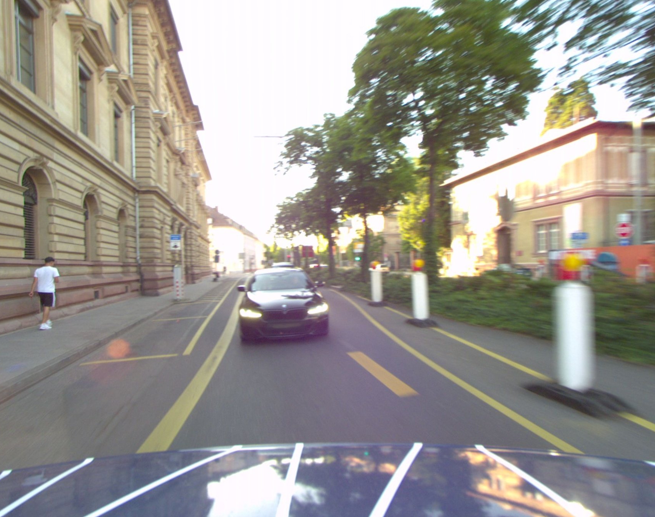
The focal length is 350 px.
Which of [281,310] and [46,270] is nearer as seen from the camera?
[281,310]

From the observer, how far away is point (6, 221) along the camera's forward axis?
7777 millimetres

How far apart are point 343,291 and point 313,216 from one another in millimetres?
11355

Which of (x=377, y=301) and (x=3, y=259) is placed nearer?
(x=3, y=259)

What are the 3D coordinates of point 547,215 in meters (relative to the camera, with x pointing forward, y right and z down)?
(28.74, 16.85, -3.24)

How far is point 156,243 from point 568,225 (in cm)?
2799

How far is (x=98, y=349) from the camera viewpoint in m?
7.07

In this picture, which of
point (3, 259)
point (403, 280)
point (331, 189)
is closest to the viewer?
point (3, 259)

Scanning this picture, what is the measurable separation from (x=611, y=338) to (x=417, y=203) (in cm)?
3892

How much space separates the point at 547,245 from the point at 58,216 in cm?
3162

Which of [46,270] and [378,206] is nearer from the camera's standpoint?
[46,270]

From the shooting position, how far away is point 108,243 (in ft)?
45.1

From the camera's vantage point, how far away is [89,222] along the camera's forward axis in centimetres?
1298

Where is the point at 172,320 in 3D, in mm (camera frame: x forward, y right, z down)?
(11296, -5226, 2074)

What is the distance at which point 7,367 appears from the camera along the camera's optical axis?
5.42 meters

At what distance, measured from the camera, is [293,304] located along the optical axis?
21.6 ft

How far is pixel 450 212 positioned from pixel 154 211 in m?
33.4

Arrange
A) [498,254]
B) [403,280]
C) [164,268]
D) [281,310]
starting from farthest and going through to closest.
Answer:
[498,254], [164,268], [403,280], [281,310]

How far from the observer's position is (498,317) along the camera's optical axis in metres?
7.71

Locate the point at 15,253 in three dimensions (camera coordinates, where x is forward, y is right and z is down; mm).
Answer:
(8081, -7736, -117)

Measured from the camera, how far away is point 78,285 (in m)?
10.8

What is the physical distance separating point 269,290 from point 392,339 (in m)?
3.52

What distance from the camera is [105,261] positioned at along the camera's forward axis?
536 inches
